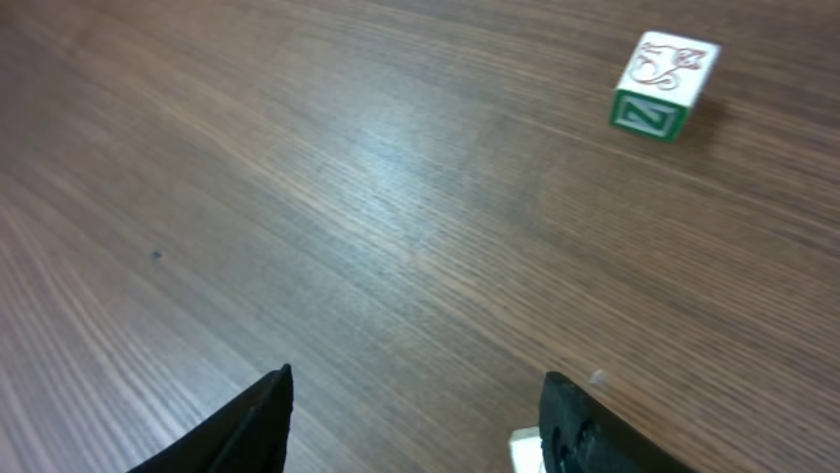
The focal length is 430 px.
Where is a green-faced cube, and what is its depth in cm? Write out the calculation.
Pixel: (672, 61)
Edges: (627, 66), (695, 100)
Size in the image = sqrt((695 - 627)^2 + (100 - 66)^2) = 76 px
Physical size ≈ 3.1 cm
Depth = focal length * physical size / size in the image = 430 * 3.1 / 76 = 17.5 cm
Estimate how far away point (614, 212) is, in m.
0.196
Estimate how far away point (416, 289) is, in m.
0.213
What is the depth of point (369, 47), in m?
0.267
